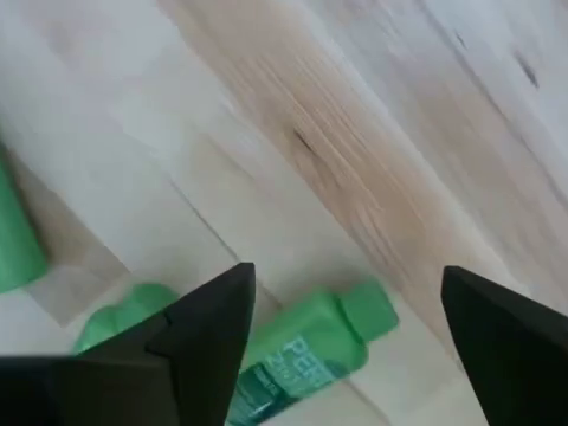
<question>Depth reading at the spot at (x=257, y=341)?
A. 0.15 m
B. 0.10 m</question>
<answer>A.</answer>
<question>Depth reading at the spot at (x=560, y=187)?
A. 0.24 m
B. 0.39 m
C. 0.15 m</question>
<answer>C.</answer>
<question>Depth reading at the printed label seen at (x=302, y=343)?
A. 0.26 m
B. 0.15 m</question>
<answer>B.</answer>
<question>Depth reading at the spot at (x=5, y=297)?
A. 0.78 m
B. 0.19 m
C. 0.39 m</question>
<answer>B.</answer>
